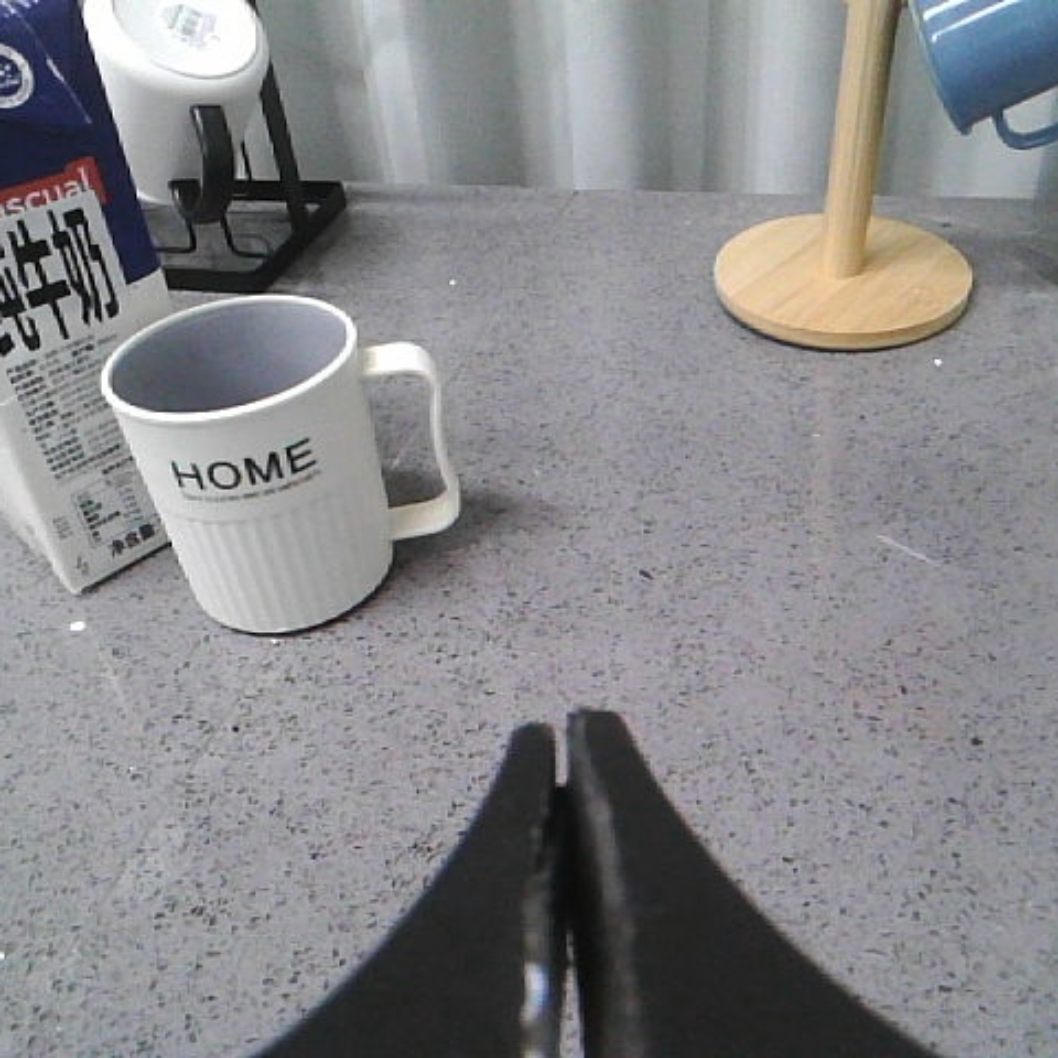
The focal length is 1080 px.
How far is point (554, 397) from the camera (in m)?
0.50
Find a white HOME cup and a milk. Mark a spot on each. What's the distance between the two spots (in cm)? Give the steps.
White HOME cup: at (272, 470), depth ≈ 34.1 cm
Milk: at (9, 285), depth ≈ 34.4 cm
Difference in the image plane ≈ 10.1 cm
Depth difference = 34.4 - 34.1 = 0.3 cm
Distance = √(difference in the image plane² + depth difference²) = √(10.1² + 0.3²) = 10.1 cm
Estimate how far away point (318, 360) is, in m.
0.38
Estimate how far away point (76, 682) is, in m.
0.38
